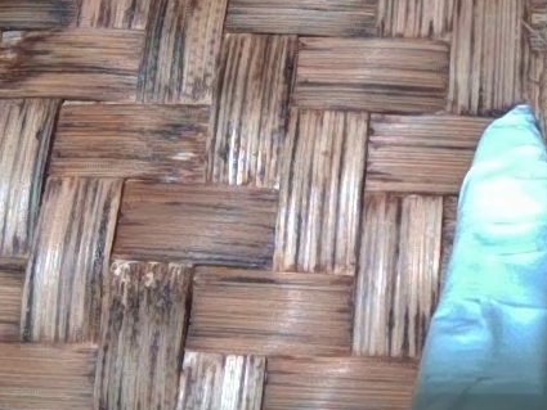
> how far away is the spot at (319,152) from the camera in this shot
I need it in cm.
16.4 cm
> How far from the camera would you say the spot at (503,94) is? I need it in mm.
157 mm
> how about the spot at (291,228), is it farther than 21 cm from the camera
nope
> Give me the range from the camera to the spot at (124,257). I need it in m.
0.167 m
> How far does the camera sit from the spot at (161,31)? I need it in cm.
17.3 cm
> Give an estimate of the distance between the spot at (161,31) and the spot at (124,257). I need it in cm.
4.5 cm
